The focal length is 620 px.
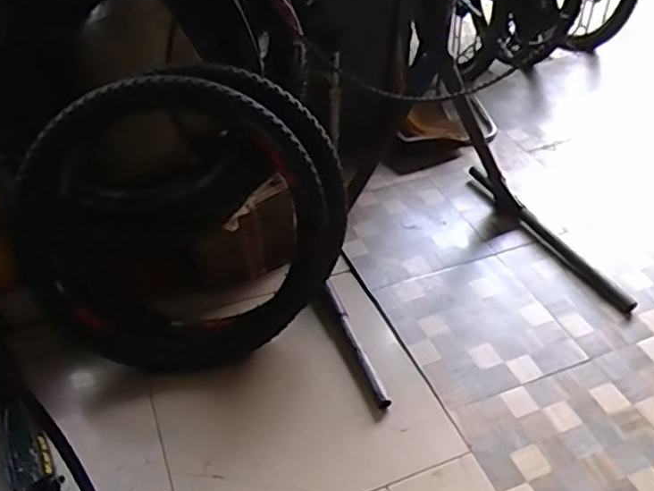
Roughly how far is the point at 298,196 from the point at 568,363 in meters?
0.76

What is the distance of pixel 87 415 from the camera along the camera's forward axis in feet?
4.73

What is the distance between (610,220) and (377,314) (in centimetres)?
86.3

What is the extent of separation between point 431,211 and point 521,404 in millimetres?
698

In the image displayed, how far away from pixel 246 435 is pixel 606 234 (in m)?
1.22

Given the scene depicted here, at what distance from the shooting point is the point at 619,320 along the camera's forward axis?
158.5 centimetres

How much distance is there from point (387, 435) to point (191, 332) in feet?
1.66

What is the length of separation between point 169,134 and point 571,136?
64.18 inches

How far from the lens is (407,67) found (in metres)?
2.16

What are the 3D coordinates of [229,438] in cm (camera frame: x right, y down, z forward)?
(-21.4, 42.1, 134.7)

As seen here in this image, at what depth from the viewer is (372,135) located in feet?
5.54

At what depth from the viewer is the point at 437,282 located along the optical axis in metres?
1.68

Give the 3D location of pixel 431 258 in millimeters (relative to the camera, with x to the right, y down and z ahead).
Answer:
(296, 35, 1743)

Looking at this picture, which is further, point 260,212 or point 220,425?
point 260,212

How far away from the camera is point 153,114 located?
121.8cm

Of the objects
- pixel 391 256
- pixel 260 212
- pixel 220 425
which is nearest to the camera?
pixel 220 425

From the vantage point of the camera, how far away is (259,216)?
1548 mm

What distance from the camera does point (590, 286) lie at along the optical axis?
65.82 inches

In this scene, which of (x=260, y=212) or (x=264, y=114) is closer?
(x=264, y=114)

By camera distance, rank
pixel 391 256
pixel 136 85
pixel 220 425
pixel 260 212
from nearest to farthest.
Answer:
pixel 136 85, pixel 220 425, pixel 260 212, pixel 391 256

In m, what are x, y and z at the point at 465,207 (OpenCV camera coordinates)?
(0.435, -0.118, 1.936)

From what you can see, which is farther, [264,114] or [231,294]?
[231,294]

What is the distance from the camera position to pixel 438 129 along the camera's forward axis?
2.10 metres
